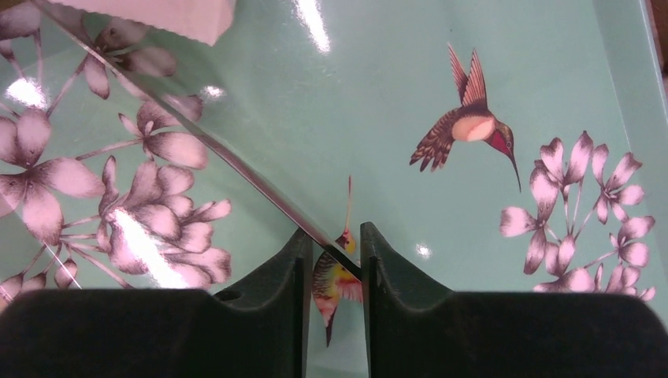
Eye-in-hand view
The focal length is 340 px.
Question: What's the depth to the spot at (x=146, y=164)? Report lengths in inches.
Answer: I'd say 5.6 inches.

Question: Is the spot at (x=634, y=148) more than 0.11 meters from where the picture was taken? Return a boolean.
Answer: true

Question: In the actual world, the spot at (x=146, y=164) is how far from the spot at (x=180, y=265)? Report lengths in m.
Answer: Around 0.047 meters.

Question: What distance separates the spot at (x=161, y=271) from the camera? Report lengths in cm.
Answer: Its depth is about 14.9 centimeters.

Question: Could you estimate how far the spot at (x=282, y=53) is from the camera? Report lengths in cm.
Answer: Around 14.8 centimeters.

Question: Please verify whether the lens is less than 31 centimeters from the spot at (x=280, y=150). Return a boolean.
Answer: true

